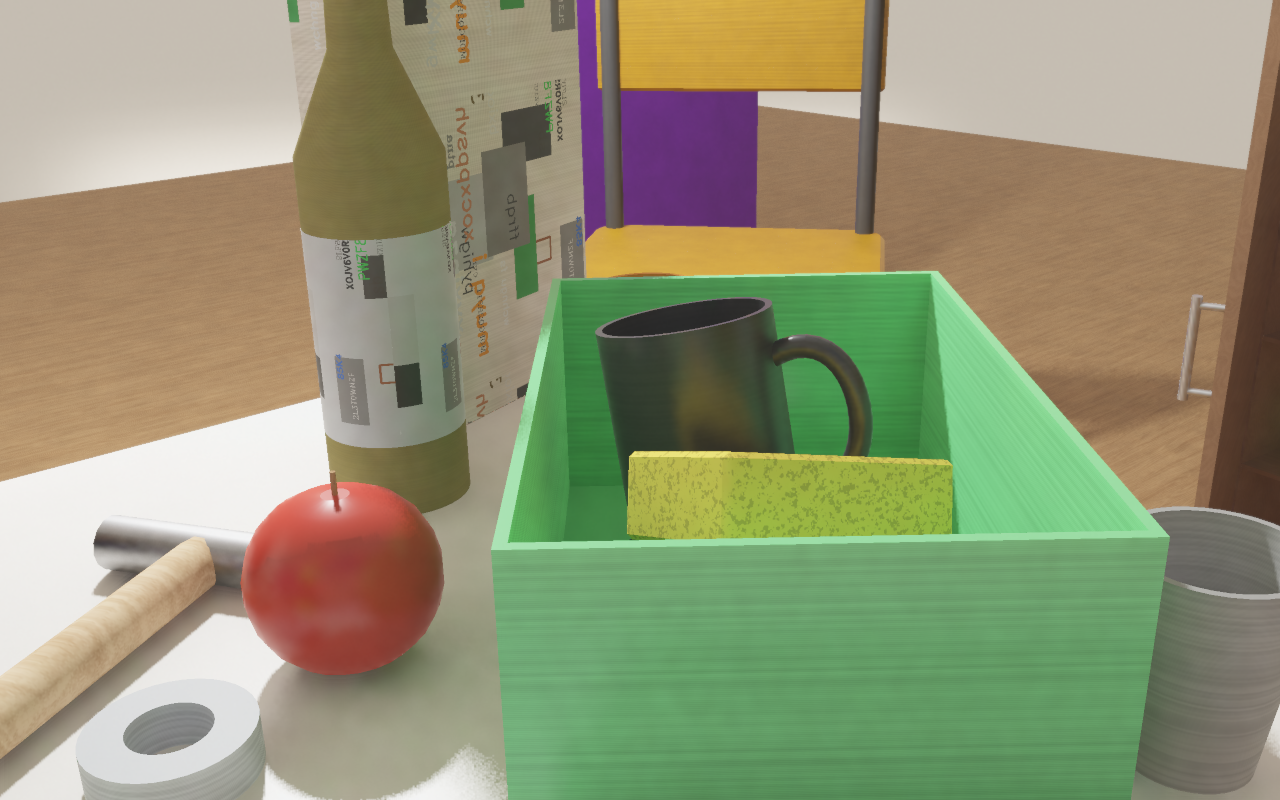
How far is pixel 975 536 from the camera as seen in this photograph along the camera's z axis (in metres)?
0.369

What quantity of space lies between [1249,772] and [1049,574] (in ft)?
0.468

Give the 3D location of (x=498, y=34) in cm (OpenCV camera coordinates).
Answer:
(-8.4, -21.7, 73.8)

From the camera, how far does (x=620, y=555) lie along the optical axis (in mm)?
368

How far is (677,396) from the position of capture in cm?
50.2

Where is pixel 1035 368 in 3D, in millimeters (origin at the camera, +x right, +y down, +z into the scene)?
(838, -67, 2641)

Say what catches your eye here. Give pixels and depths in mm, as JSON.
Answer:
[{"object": "hammer", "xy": [120, 615], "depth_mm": 526}]

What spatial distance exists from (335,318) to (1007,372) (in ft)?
1.068

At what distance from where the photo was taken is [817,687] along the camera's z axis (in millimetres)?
385

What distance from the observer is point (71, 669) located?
49.5 cm

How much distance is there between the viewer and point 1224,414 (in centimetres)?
132.2

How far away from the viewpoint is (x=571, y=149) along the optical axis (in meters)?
0.820

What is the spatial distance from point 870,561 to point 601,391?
31.3 centimetres

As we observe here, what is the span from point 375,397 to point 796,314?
0.221 meters

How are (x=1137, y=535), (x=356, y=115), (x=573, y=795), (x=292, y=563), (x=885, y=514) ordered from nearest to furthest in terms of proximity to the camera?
(x=1137, y=535)
(x=573, y=795)
(x=885, y=514)
(x=292, y=563)
(x=356, y=115)

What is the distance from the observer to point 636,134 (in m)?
2.220

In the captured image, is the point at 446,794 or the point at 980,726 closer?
the point at 980,726
